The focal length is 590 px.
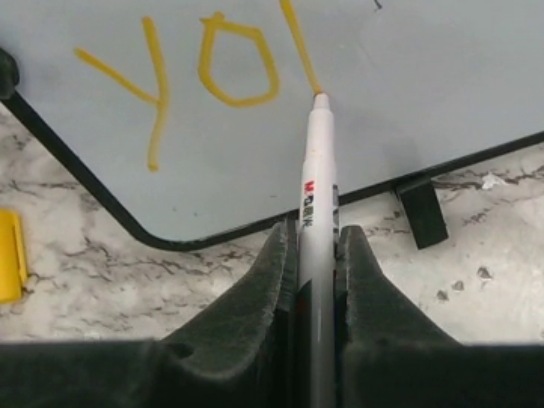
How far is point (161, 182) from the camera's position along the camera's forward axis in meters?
0.21

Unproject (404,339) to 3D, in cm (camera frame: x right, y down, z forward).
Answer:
(1.8, 1.9, 8.2)

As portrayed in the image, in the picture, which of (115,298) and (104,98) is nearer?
(104,98)

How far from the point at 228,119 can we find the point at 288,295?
97 millimetres

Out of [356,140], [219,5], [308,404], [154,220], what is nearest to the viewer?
[308,404]

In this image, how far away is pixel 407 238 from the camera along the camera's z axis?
237 millimetres

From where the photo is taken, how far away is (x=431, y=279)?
0.23 m

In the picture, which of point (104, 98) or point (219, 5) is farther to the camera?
point (104, 98)

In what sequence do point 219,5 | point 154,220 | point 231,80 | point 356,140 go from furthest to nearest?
point 154,220 > point 356,140 > point 231,80 > point 219,5

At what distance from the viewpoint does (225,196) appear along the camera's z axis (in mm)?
219

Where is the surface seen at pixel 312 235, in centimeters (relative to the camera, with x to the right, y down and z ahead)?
(1.0, 0.7, 14.2)

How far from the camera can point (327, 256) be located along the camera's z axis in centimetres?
13.5

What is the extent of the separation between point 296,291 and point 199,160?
10.2 cm

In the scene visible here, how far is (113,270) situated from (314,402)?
7.03 inches

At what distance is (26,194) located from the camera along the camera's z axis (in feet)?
0.93

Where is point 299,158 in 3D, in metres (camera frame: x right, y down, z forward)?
(0.010, -0.016, 0.208)

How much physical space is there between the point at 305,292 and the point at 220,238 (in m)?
0.12

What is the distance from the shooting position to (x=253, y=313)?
9.4cm

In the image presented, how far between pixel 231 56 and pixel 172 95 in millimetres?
23

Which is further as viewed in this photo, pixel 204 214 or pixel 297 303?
pixel 204 214

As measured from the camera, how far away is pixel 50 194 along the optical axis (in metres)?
0.28

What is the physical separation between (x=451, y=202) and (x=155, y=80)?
12.8 centimetres

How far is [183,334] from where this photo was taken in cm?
8.7
